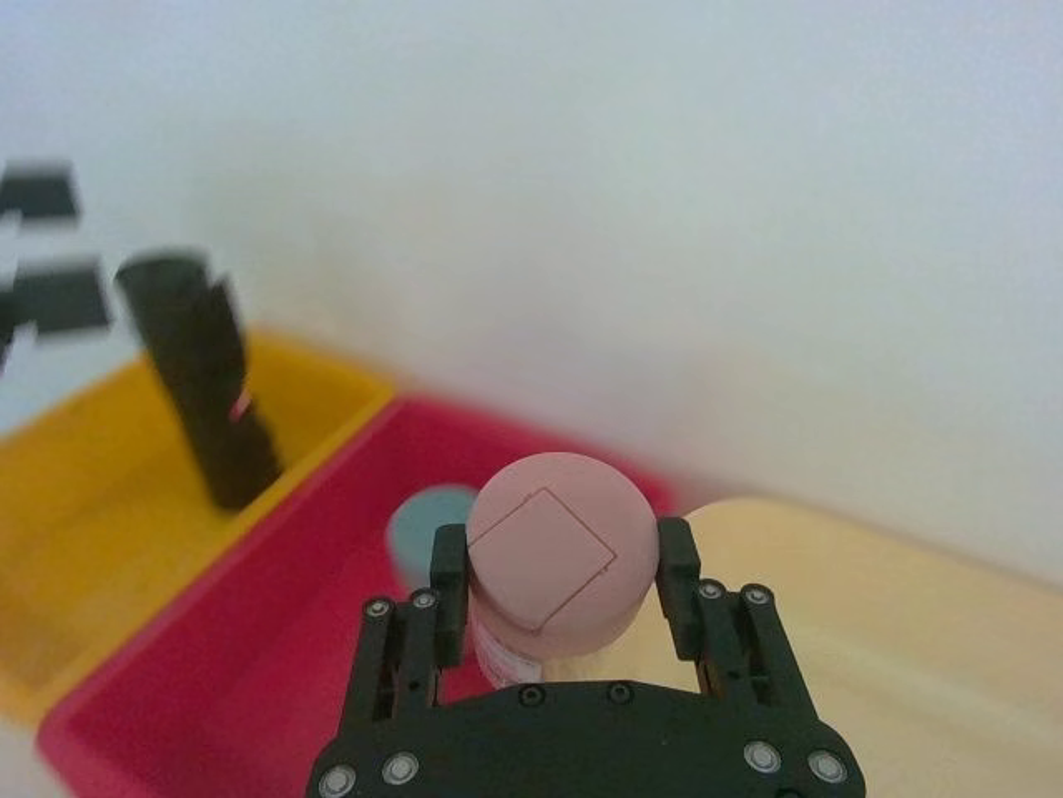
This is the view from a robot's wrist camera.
I'd like to know the width of the pink cap near (552, 557). In cm, please. Digits only.
=> 4.8
What's the range from the camera to the pink cap near (552, 557) in cm? Digits only.
=> 16.4
